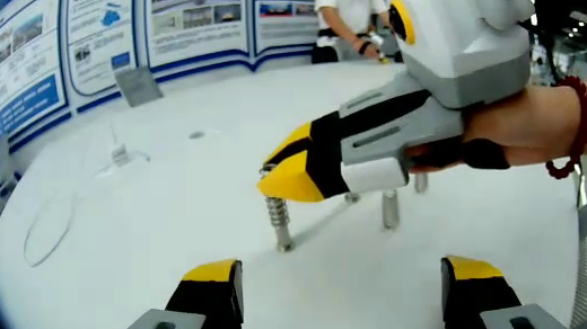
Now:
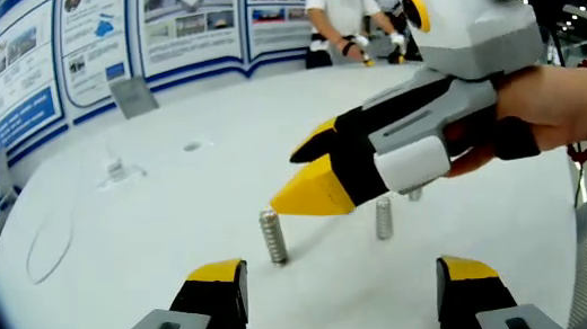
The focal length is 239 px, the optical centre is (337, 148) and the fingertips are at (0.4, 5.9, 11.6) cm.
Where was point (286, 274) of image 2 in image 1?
[288, 260]
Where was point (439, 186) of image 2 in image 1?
[444, 179]
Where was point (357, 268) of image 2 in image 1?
[361, 257]
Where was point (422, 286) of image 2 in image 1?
[425, 278]
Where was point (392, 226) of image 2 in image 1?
[398, 217]
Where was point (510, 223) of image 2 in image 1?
[514, 221]
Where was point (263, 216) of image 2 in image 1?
[271, 202]
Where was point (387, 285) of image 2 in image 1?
[390, 275]
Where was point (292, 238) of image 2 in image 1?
[296, 225]
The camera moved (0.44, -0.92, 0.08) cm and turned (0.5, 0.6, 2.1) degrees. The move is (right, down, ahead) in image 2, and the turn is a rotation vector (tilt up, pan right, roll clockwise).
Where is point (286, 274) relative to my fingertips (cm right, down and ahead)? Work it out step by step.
Same point in image 1: (288, 260)
Lens distortion: too large to triangulate
Depth ≈ 18.2 cm
Right of the camera ≈ -4.4 cm
Down from the camera ≈ 10.8 cm
Offset = (right, down, depth) - fingertips = (-4.4, 10.8, 18.2) - (0.4, 5.9, 11.6) = (-4.8, 4.9, 6.6) cm
Between the fingers? no
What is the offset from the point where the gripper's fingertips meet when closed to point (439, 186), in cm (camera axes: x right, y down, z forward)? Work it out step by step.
Same point in image 1: (444, 179)
Lens distortion: small
With the camera's turn undone = (444, 179) rotated by (-0.5, -0.6, -2.1) degrees = (442, 177)
Shift in y = 177 - 186 = -9 px, too small to triangulate
Depth ≈ 28.6 cm
Right of the camera ≈ 13.2 cm
Down from the camera ≈ 4.8 cm
Offset = (right, down, depth) - fingertips = (13.2, 4.8, 28.6) - (0.4, 5.9, 11.6) = (12.8, -1.1, 17.0) cm
Between the fingers? no
